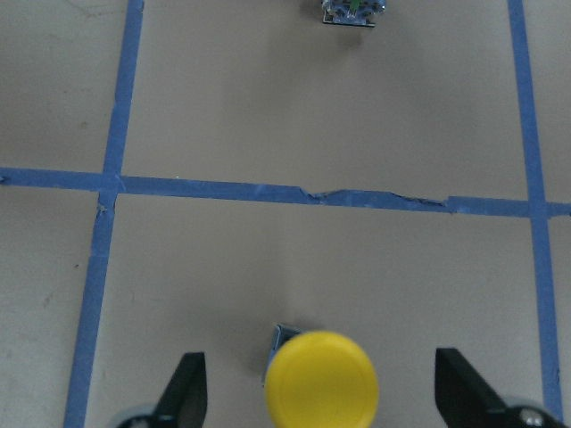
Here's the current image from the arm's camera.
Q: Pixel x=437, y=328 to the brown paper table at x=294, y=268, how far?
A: 8.1 cm.
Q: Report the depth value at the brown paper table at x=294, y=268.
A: 22.1 cm.
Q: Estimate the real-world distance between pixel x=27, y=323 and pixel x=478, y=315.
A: 23.4 cm.
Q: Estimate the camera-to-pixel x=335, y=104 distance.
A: 24.2 cm.
